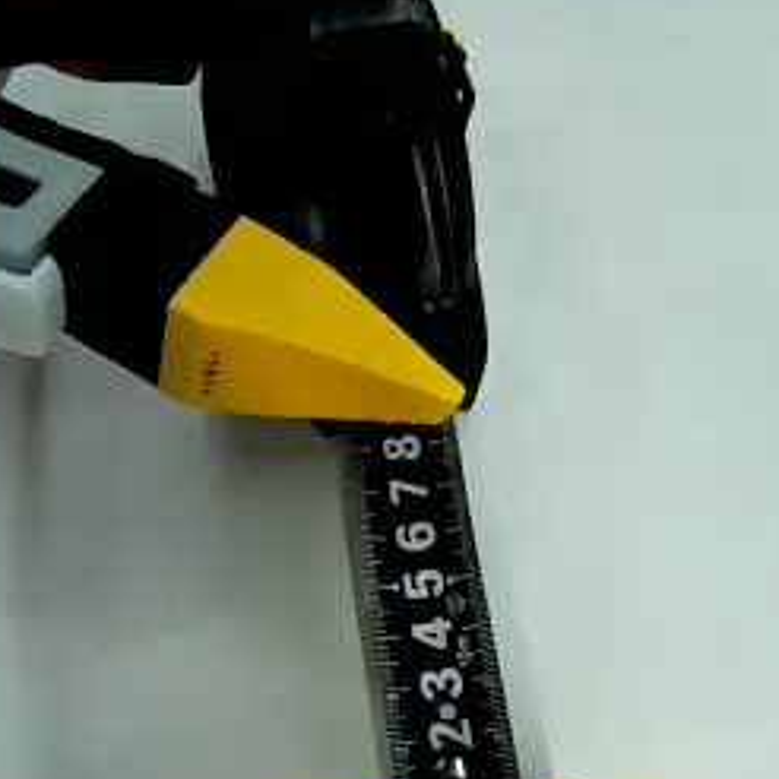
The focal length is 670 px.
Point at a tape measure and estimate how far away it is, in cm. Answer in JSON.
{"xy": [432, 650], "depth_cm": 11.3}
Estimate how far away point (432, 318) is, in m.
0.11
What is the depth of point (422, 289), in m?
0.11
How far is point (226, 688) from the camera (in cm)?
13.3
